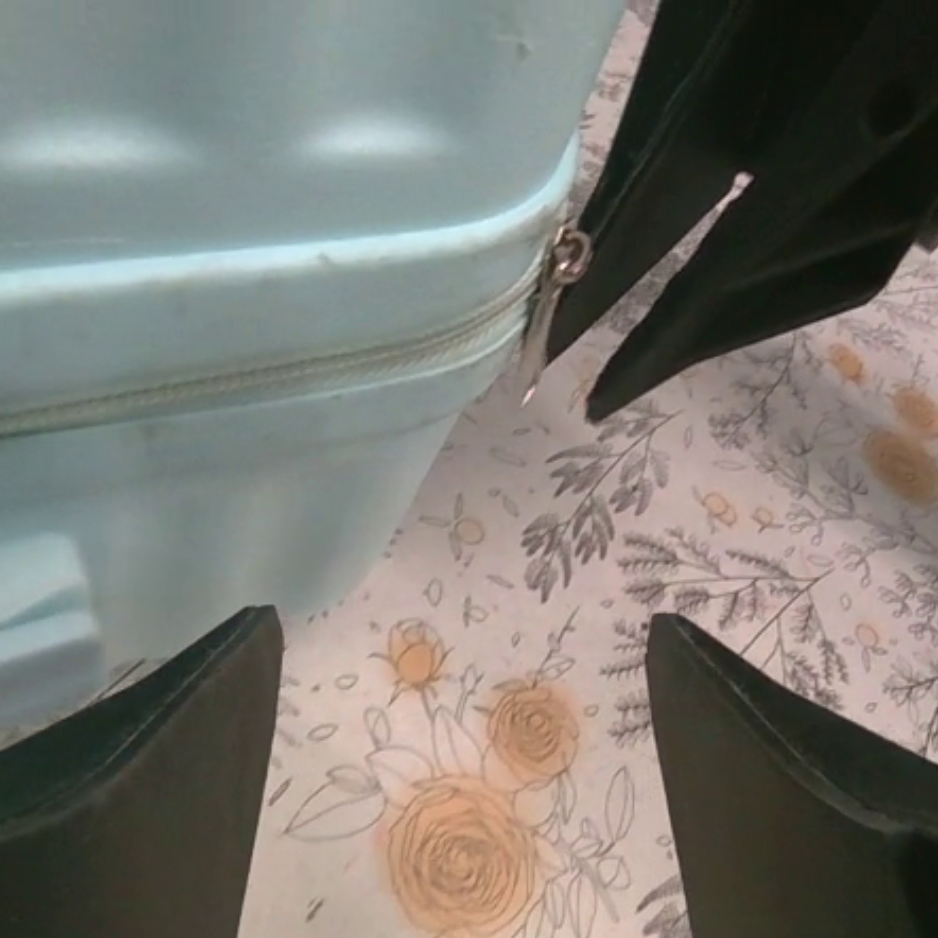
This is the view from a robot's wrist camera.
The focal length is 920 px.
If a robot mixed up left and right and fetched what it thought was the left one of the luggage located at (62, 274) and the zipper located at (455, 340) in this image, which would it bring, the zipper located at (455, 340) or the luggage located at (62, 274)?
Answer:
the zipper
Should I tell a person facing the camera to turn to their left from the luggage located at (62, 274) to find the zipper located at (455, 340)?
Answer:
yes
